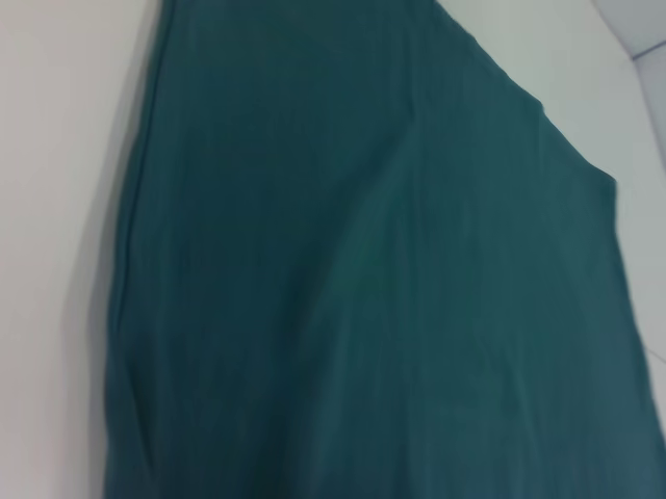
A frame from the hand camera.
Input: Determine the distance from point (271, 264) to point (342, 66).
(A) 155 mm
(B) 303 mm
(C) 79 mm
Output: A
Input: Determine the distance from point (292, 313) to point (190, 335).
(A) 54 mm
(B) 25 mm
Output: A
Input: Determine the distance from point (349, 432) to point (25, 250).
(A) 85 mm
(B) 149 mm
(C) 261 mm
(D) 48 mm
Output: B
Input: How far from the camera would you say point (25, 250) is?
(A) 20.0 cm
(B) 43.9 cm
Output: A
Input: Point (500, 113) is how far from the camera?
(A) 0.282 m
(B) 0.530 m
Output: B
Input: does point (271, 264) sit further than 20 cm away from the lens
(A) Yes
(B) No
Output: A
